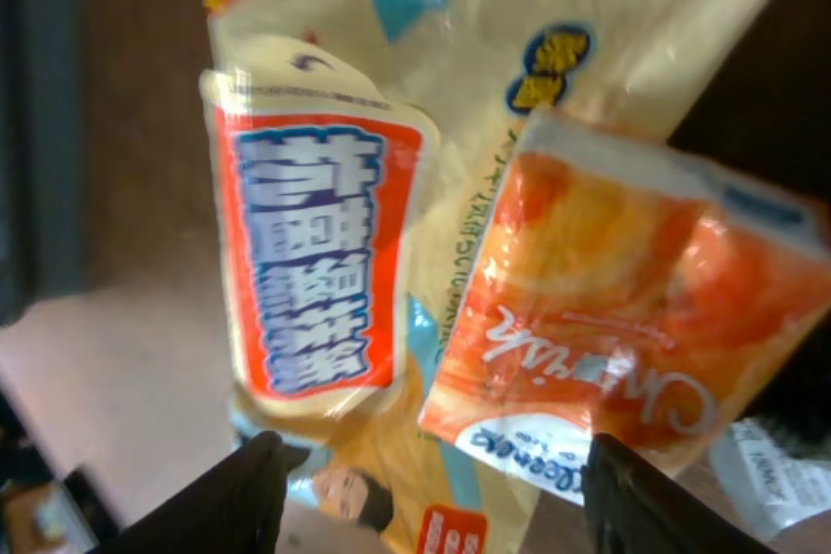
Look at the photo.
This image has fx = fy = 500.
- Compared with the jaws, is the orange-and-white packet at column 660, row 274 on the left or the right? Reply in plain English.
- Relative to the gripper, the orange-and-white packet at column 660, row 274 is on the right.
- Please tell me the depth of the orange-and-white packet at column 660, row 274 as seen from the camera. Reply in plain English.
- The depth at the orange-and-white packet at column 660, row 274 is 0.075 metres.
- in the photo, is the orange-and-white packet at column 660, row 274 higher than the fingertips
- Yes.
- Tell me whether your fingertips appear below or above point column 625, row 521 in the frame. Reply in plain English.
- In the frame, the fingertips are above point column 625, row 521.
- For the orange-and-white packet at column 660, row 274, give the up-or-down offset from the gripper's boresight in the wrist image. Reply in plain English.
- On the wrist cam picture, the orange-and-white packet at column 660, row 274 is away from where the fingers aim, vertically, by 0.040 metres up.
